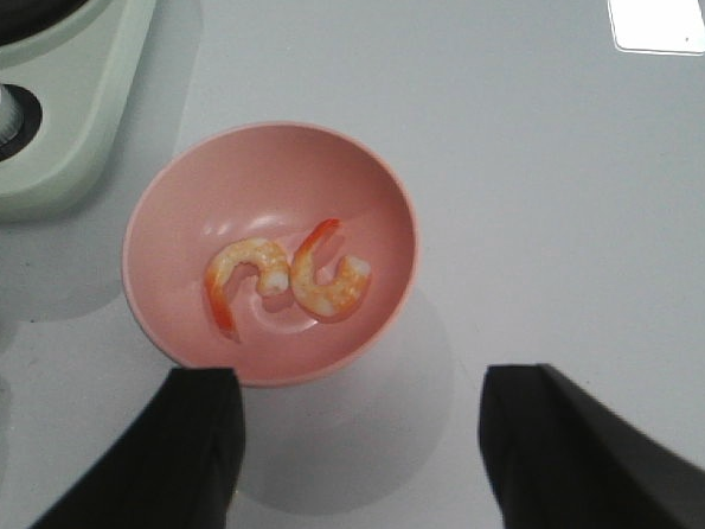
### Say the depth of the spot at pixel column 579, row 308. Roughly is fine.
13 inches

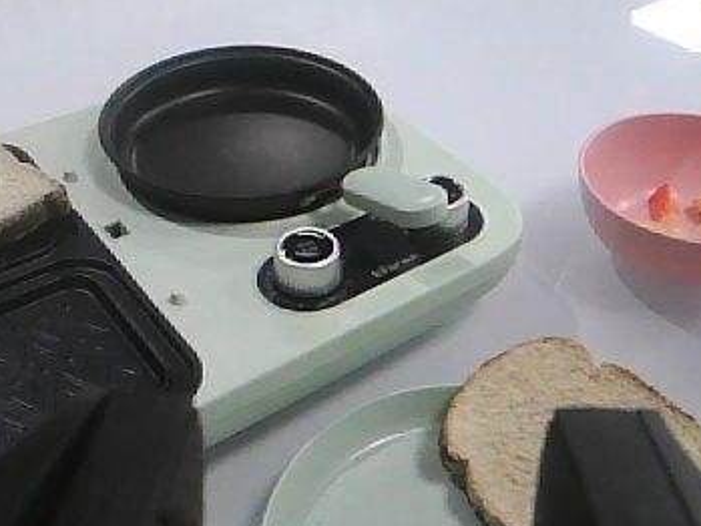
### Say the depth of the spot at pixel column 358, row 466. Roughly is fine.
19 inches

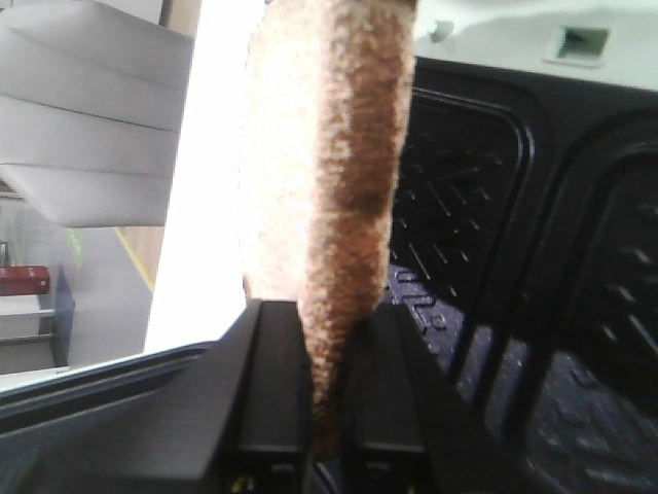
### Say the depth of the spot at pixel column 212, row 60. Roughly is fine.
21 inches

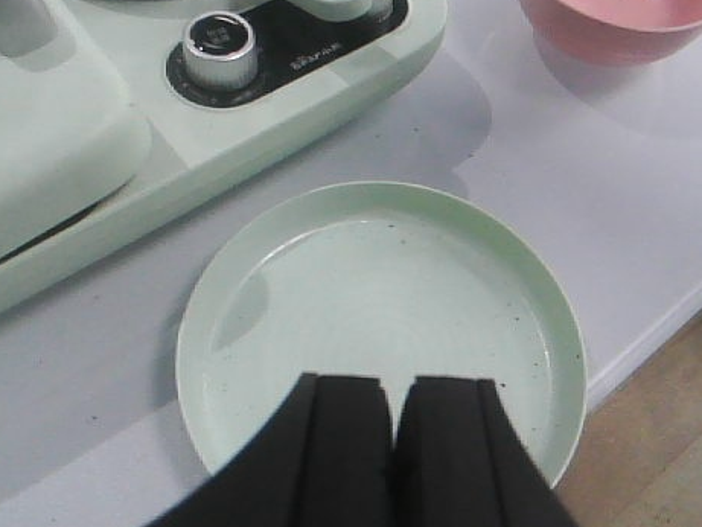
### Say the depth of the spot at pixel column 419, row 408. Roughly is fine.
4 inches

